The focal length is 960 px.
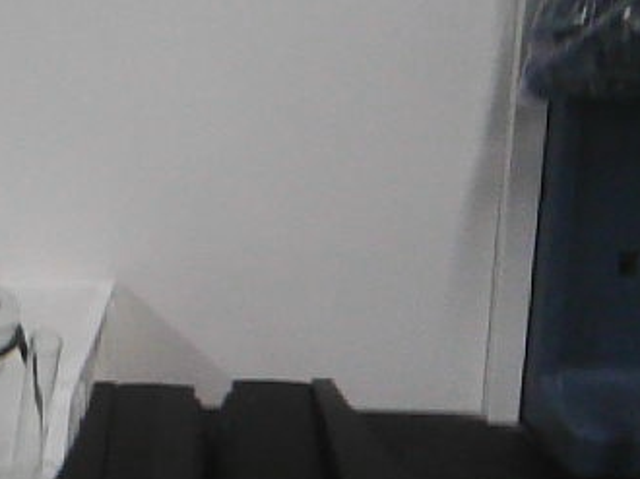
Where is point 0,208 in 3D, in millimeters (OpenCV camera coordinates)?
(-243, -23, 710)

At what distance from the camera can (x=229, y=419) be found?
0.108 m

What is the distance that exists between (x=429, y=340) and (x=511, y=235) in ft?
0.345

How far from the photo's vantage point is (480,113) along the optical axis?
71.5 cm

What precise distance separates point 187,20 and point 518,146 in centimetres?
25.6

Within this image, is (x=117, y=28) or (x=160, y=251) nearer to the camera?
(x=117, y=28)

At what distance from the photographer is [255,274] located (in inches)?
29.19

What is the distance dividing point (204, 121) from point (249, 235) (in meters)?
0.095

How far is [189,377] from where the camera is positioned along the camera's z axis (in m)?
0.768

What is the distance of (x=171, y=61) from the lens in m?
0.685

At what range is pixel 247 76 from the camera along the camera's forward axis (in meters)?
0.693

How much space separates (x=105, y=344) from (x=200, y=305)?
0.080 m

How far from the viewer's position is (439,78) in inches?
27.73

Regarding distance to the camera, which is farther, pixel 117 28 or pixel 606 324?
pixel 606 324

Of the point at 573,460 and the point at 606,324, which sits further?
the point at 606,324

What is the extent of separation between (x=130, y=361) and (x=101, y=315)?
0.097m

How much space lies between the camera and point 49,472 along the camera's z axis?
0.546 metres

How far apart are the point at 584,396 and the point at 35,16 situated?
480mm

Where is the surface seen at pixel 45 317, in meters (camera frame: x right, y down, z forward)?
(-0.205, 0.059, 0.702)

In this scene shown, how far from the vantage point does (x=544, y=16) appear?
614 millimetres

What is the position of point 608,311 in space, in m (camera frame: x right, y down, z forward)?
(0.209, 0.052, 0.738)
